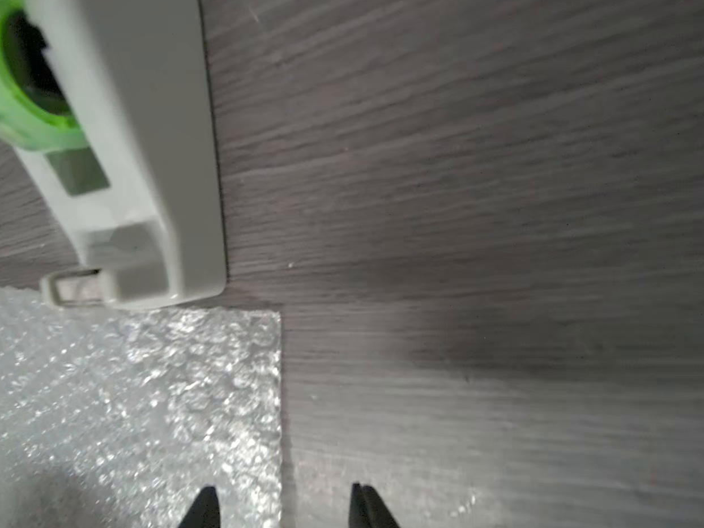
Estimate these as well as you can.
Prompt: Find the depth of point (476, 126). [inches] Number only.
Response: 4.3

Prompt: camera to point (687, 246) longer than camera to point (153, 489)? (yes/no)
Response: No.

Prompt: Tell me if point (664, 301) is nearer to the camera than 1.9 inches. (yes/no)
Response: No.

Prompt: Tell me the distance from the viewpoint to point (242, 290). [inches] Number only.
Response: 5.5

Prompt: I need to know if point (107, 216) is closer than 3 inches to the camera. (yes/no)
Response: No.

